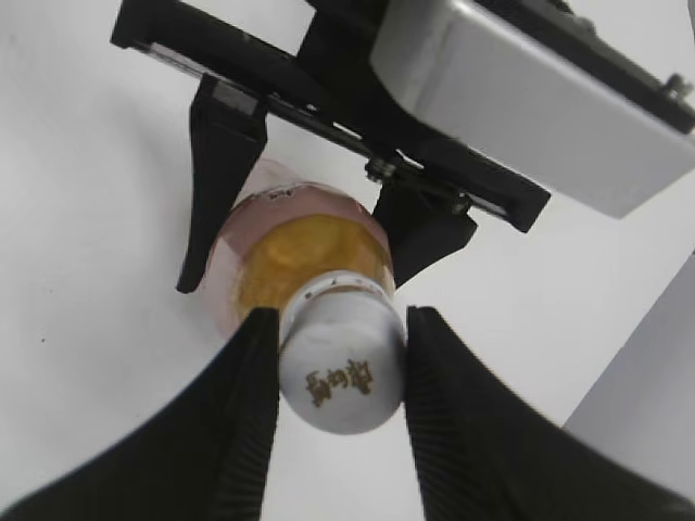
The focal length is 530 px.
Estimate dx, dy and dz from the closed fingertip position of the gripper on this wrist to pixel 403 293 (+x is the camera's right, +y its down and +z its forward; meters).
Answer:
(0.044, 0.017, 0.302)

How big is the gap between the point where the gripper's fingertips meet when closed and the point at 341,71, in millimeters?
84

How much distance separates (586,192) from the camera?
0.13 meters

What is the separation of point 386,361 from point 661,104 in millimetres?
81

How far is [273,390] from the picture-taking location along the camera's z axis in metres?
0.11

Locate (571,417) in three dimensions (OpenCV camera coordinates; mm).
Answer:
(245, 196, 594)

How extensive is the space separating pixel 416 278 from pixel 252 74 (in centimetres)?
29.4

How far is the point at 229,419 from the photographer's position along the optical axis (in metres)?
0.08

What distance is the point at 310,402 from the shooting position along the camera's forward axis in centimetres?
11.6

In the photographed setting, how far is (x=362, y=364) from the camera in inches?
4.42

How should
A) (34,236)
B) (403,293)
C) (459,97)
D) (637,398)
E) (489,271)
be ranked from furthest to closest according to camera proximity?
1. (637,398)
2. (489,271)
3. (403,293)
4. (34,236)
5. (459,97)

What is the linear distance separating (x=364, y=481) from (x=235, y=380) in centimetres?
37.3

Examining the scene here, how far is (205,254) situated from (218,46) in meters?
0.07

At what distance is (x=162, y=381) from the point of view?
1.051ft

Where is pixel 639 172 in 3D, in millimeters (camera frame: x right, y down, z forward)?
(67, -16, 124)

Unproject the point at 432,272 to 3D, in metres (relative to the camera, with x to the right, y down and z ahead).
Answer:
(0.068, 0.027, 0.439)

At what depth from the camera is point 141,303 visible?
0.31 m

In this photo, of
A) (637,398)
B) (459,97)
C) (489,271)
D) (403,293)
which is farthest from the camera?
(637,398)

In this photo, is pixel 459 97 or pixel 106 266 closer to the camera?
pixel 459 97

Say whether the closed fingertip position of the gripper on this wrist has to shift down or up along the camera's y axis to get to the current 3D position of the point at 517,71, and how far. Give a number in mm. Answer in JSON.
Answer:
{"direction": "up", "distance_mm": 59}

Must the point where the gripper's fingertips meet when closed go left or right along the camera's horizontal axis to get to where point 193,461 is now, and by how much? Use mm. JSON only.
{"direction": "left", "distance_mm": 18}

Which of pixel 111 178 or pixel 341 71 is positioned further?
pixel 111 178

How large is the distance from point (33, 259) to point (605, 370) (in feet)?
1.86

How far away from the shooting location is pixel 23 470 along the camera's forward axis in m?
0.28

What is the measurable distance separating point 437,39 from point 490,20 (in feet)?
0.03

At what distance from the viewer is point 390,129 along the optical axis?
6.84 inches

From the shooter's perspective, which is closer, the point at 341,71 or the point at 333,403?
the point at 333,403
